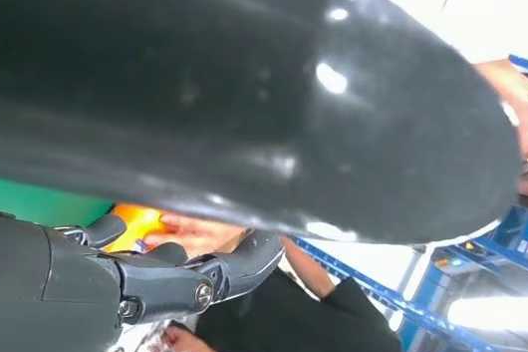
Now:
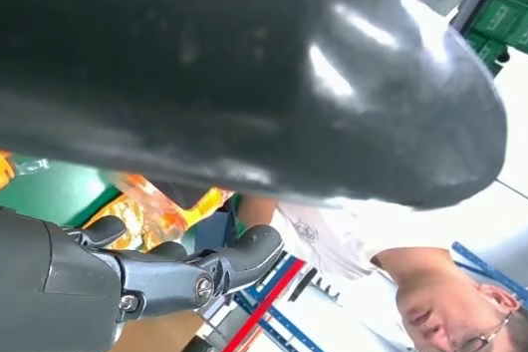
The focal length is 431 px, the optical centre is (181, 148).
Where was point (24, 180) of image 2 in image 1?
hidden
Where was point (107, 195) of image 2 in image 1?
hidden
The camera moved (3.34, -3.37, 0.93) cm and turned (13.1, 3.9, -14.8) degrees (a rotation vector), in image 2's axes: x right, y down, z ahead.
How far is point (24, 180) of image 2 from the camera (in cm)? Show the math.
In image 1: hidden, so can't triangulate
Depth by eye: about 36.7 cm
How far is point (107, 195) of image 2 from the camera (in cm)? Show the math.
In image 1: hidden, so can't triangulate
Depth by eye: about 48.2 cm
